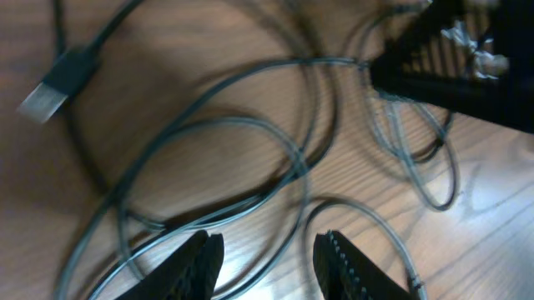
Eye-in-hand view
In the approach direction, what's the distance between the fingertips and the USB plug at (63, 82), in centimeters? 7 cm
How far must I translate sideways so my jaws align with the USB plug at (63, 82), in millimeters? Left 108 mm
